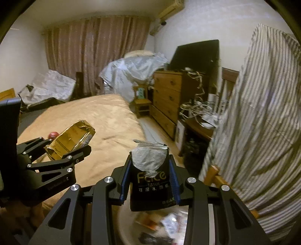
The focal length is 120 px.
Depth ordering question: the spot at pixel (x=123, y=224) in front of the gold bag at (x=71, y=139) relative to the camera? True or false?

False.

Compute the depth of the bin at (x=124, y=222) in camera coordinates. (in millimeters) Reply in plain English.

The bin at (x=124, y=222) has a depth from the camera of 227 millimeters.

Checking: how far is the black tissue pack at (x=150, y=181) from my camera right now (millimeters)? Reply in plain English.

The black tissue pack at (x=150, y=181) sits 96 millimeters from the camera.

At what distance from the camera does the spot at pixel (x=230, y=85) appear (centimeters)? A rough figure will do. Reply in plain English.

The distance from the camera to the spot at pixel (x=230, y=85) is 88 centimeters.

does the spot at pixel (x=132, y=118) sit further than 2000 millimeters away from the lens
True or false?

False.

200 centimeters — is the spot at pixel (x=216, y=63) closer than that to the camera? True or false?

True.

